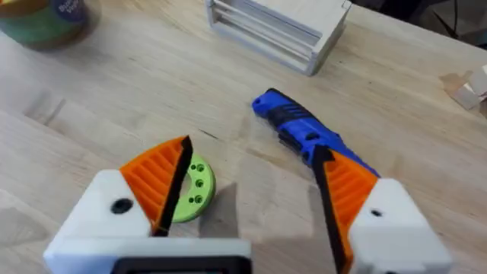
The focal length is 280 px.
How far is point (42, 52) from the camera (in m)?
0.434
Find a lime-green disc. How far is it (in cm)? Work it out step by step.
Position in the image: (195, 200)
Endpoints: (188, 221), (206, 163)
Apparent size = sqrt((206 - 188)**2 + (221 - 163)**2) = 61 px
Physical size ~ 7.0 cm
Distance = focal length * physical size / apparent size = 280 * 7.0 / 61 = 32.1 cm
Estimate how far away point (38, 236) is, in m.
0.334
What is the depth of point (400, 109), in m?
0.394
